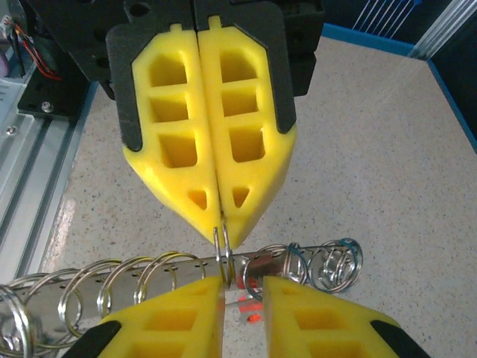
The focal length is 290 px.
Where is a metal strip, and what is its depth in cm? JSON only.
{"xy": [460, 15], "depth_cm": 67.5}
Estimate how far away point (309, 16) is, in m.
0.112
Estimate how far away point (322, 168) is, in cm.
45.2
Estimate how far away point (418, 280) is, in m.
0.394
